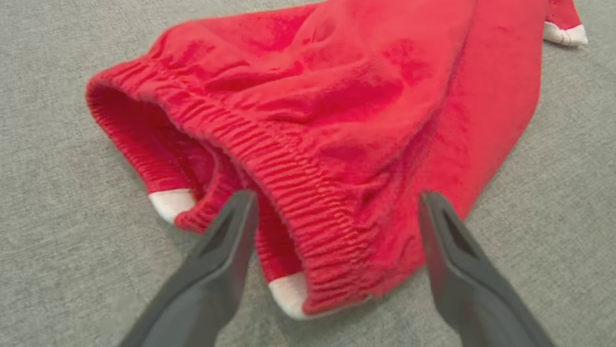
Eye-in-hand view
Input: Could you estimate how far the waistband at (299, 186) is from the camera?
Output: 4.5 in.
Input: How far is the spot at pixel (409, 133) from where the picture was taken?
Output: It's roughly 5.4 in from the lens.
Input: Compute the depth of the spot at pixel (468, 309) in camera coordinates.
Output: 3.0 in, roughly.
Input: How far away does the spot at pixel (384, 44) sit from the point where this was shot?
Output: About 6.5 in from the camera.
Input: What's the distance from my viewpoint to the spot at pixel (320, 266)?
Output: Maybe 4.3 in.
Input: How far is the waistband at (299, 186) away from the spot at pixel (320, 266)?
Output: Straight line: 0.9 in.
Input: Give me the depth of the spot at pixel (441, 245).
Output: Somewhere near 3.4 in.
